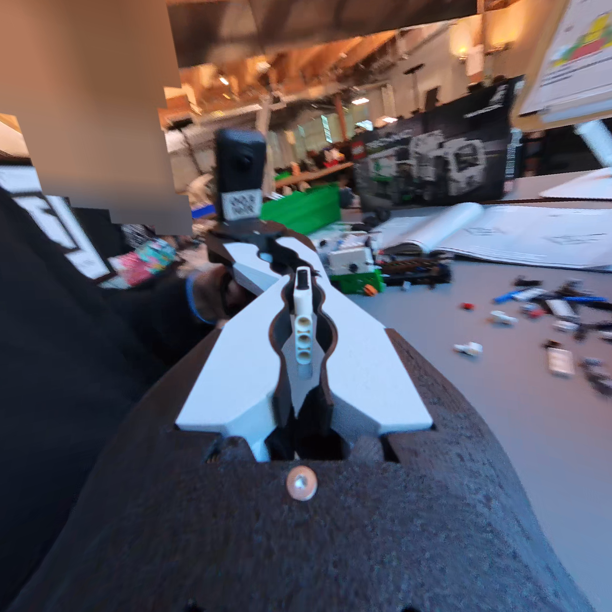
- Depth of the point at x=527, y=258 minus depth of the point at x=284, y=286? [centimetres]
- 18.0 centimetres
- depth of the point at x=331, y=469
[centimetres]
- 5.2 centimetres
- At what distance from the camera does the point at x=1, y=308 appear? [centimetres]
- 20.6 centimetres
- Seen from the camera, which is farther off, the point at x=24, y=189 or the point at x=454, y=242?
- The point at x=24, y=189
